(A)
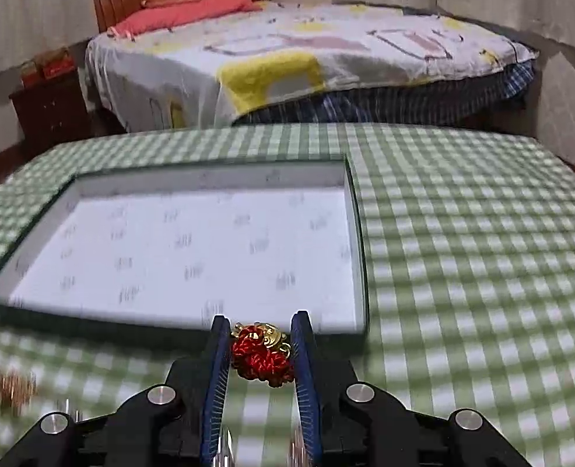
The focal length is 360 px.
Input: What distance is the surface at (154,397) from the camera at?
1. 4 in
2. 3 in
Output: 2.
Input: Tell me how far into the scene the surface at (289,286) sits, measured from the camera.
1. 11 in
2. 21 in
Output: 1.
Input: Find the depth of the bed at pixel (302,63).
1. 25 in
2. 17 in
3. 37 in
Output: 1.
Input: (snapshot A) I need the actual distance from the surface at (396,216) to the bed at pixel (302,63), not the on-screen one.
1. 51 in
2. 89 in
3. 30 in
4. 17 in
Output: 4.
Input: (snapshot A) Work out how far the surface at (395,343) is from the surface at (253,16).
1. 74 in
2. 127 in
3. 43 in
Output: 1.
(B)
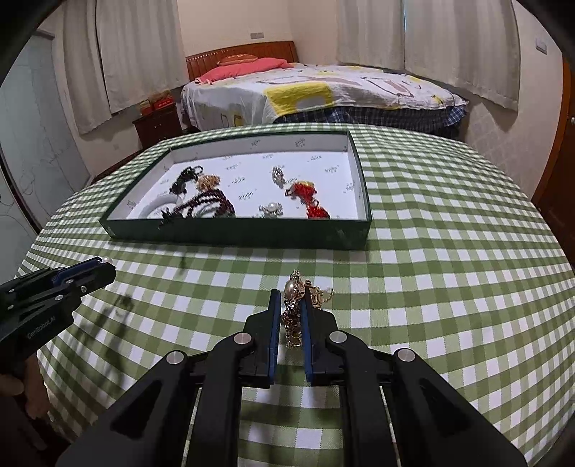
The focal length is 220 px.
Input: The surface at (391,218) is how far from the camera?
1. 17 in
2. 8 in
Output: 2.
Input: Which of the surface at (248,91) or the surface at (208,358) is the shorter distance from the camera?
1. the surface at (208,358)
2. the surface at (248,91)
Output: 1.
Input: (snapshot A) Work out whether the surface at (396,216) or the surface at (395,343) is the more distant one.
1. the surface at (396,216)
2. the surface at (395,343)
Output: 1.
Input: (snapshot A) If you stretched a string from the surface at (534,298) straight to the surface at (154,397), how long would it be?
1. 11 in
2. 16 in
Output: 1.
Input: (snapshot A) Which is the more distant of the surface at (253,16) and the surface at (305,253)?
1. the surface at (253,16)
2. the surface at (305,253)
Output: 1.
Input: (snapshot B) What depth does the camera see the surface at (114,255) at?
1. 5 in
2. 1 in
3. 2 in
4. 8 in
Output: 4.
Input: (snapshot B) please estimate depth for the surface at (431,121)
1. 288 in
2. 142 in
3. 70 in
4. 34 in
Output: 4.
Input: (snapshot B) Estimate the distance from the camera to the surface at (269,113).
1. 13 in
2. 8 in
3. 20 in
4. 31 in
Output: 3.
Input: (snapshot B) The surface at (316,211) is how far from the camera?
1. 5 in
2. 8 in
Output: 2.
